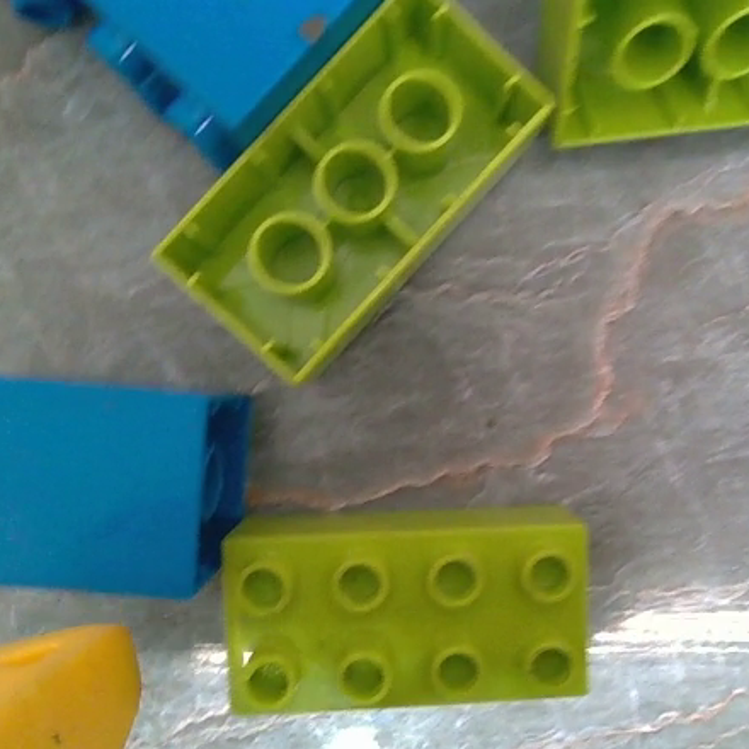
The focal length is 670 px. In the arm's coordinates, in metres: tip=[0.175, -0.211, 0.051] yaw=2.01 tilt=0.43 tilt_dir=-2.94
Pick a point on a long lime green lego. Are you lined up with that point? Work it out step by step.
Long lime green lego: pixel (414, 608)
Where the gripper would land: (434, 609)
Offset right in the picture ≈ -0.003 m
Offset up in the picture ≈ 0.000 m
Picture right, in the arm's axes = (cos(yaw), sin(yaw)) = (cos(2.01), sin(2.01)) = (-0.425, 0.905)
Picture up, in the arm's axes = (-sin(yaw), cos(yaw)) = (-0.905, -0.425)
Move = offset right × picture right + offset up × picture up = -0.003 × (-0.425, 0.905) + 0.000 × (-0.905, -0.425) = (0.001, -0.003) m
Target = tip + move = (0.175, -0.211) + (0.001, -0.003) = (0.176, -0.214) m
Distance to move = √(0.001² + (-0.003)²) = 0.003 m
Lined up (within 0.02 m)? 0.003 < 0.02, so yes
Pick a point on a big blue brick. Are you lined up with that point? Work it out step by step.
Big blue brick: pixel (84, 485)
Where the gripper would land: (434, 609)
Offset right in the picture ≈ -0.054 m
Offset up in the picture ≈ 0.023 m
Picture right, in the arm's axes = (cos(yaw), sin(yaw)) = (cos(2.01), sin(2.01)) = (-0.425, 0.905)
Picture up, in the arm's axes = (-sin(yaw), cos(yaw)) = (-0.905, -0.425)
Move = offset right × picture right + offset up × picture up = -0.054 × (-0.425, 0.905) + 0.023 × (-0.905, -0.425) = (0.002, -0.059) m
Target = tip + move = (0.175, -0.211) + (0.002, -0.059) = (0.177, -0.270) m
Distance to move = √(0.002² + (-0.059)²) = 0.059 m
Lined up (within 0.02 m)? 0.059 ≥ 0.02, so no
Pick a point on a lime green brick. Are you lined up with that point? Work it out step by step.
Lime green brick: pixel (637, 68)
Where the gripper would land: (434, 609)
Offset right in the picture ≈ 0.036 m
Offset up in the picture ≈ 0.093 m
Picture right, in the arm's axes = (cos(yaw), sin(yaw)) = (cos(2.01), sin(2.01)) = (-0.425, 0.905)
Picture up, in the arm's axes = (-sin(yaw), cos(yaw)) = (-0.905, -0.425)
Move = offset right × picture right + offset up × picture up = 0.036 × (-0.425, 0.905) + 0.093 × (-0.905, -0.425) = (-0.099, -0.007) m
Target = tip + move = (0.175, -0.211) + (-0.099, -0.007) = (0.076, -0.218) m
Distance to move = √((-0.099)² + (-0.007)²) = 0.099 m
Lined up (within 0.02 m)? 0.099 ≥ 0.02, so no
